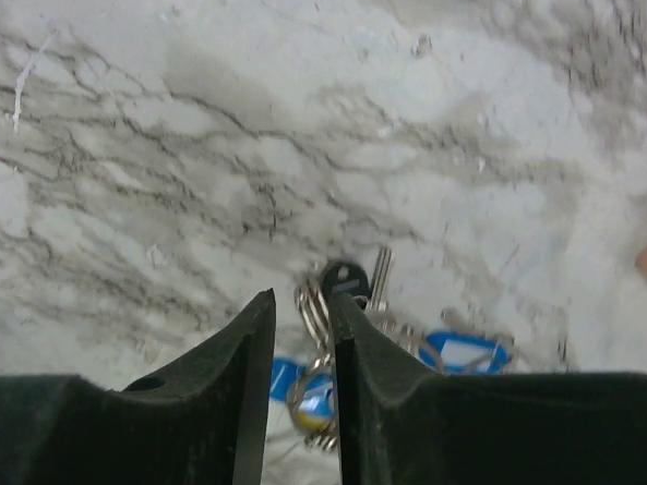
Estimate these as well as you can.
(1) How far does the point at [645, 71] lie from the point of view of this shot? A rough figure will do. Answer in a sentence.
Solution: From the viewpoint of this photo, the point at [645, 71] is 188 millimeters away.
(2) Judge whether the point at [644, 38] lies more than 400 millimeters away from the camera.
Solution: No.
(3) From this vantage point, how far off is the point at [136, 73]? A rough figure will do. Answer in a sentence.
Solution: From the look of it, the point at [136, 73] is 165 millimeters from the camera.
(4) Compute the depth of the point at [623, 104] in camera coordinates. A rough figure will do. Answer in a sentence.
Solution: Measured from the camera, the point at [623, 104] is 192 millimeters away.
